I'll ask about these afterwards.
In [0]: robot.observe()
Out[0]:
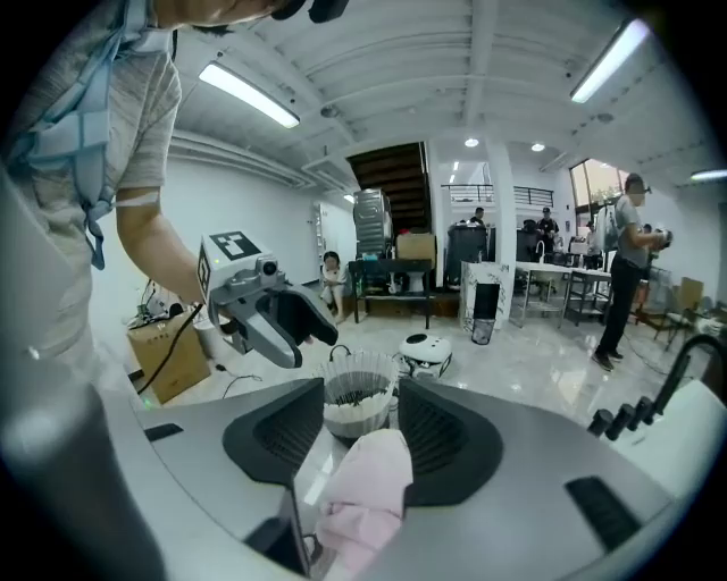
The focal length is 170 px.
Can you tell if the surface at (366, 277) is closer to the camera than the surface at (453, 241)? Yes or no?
no
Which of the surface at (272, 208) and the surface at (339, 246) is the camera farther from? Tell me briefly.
The surface at (339, 246).
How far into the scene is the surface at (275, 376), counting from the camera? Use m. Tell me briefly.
Around 1.33 m.
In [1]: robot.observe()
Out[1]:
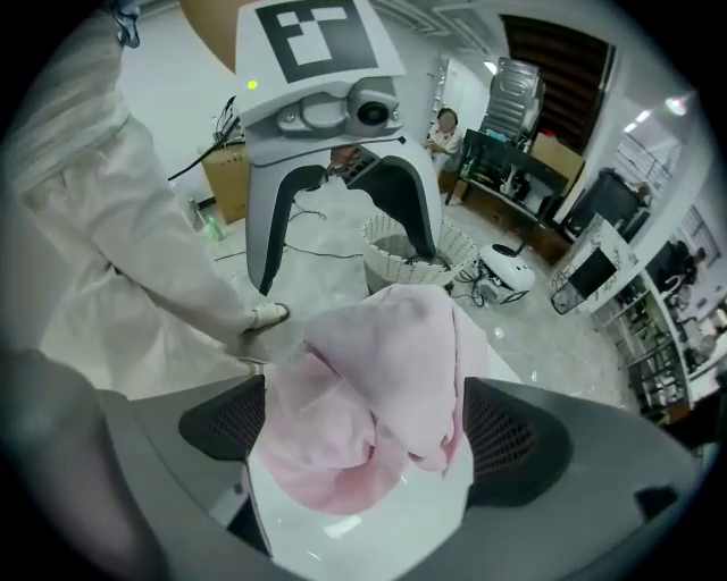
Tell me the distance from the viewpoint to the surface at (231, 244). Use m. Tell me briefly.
I'd estimate 1.15 m.
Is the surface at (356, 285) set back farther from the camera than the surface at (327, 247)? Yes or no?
no
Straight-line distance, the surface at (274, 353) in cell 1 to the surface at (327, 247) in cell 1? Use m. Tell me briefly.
I get 0.76 m.
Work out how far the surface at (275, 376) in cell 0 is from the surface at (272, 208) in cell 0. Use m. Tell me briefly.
Around 2.96 m.
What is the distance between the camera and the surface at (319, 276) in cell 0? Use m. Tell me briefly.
4.41 m, roughly.
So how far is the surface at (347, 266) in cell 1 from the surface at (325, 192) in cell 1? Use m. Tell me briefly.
The distance is about 1.19 m.
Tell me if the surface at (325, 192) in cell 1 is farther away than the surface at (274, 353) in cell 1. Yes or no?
yes
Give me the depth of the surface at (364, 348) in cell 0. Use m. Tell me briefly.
Estimated at 1.74 m.
